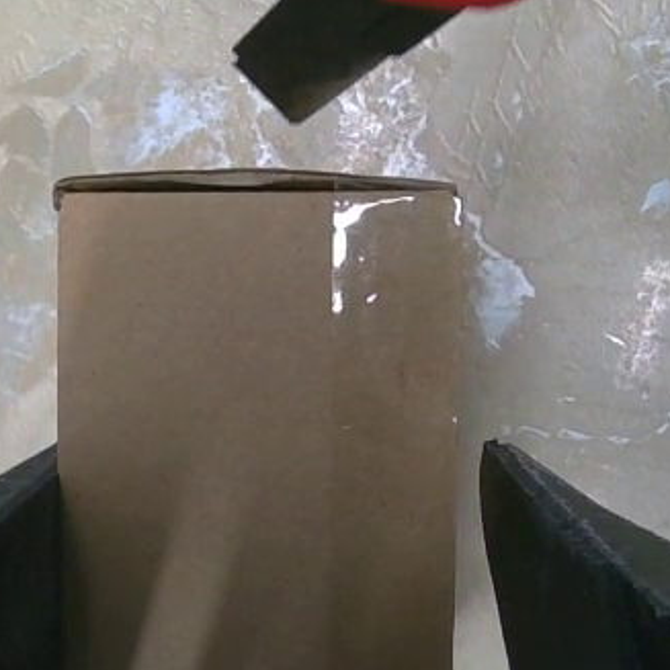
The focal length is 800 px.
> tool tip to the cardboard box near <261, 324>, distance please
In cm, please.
4.2 cm
